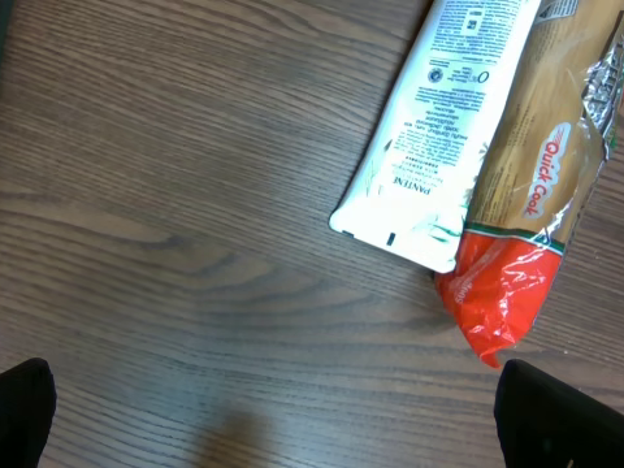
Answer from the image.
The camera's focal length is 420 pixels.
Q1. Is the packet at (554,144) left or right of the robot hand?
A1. Right

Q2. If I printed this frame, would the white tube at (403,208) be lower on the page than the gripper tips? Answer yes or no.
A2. No

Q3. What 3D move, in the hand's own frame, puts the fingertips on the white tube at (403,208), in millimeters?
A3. Right: 78 mm, down: 21 mm and forward: 154 mm

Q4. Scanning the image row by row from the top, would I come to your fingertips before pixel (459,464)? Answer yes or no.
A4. Yes

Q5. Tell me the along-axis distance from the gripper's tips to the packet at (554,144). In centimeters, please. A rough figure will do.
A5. 14 cm

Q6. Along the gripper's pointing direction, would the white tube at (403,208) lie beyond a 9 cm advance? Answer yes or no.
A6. Yes

